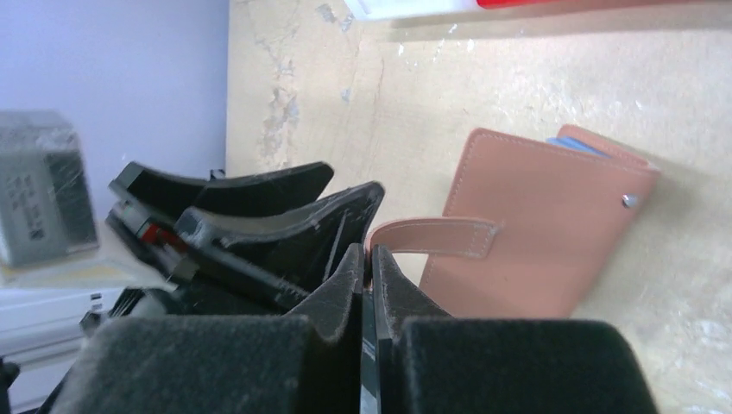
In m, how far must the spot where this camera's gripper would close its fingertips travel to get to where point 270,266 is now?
0.051

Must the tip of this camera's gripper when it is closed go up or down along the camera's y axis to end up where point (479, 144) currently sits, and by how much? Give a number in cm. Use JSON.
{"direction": "up", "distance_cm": 4.7}

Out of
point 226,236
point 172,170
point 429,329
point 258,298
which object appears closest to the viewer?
point 429,329

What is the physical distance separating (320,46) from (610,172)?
334mm

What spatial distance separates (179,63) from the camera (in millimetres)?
615

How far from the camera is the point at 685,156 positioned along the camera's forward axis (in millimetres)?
182

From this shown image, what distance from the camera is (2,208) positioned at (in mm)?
107

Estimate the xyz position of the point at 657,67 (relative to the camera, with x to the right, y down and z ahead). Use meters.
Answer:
(0.143, -0.074, 0.187)

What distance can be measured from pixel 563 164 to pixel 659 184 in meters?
0.068

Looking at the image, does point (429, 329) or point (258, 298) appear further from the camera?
point (258, 298)

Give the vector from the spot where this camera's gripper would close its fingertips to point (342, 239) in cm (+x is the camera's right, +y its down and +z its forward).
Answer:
(-1.5, -0.1, 5.8)

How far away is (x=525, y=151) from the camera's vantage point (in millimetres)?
167

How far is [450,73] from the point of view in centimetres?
28.3

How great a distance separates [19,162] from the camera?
0.349ft

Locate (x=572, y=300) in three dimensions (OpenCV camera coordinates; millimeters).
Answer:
(107, 47, 201)

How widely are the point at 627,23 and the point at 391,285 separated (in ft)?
0.654

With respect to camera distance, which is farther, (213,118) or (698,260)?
(213,118)

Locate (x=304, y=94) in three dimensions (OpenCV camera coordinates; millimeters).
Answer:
(-82, -141, 443)

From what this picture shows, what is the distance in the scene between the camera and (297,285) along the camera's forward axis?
0.626 feet

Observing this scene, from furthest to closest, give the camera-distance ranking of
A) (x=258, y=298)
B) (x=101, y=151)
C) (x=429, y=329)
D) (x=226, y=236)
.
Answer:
(x=101, y=151) → (x=258, y=298) → (x=226, y=236) → (x=429, y=329)

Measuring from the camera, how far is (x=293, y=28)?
44.6 centimetres

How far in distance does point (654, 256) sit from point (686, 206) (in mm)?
30

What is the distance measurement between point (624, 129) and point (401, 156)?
17.1 cm

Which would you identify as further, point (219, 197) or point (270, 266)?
point (219, 197)

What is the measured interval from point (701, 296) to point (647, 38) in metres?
0.132

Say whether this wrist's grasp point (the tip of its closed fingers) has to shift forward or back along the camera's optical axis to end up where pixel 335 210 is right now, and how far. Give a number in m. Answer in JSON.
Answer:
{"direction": "forward", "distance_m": 0.049}

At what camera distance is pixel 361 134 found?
37.0 centimetres
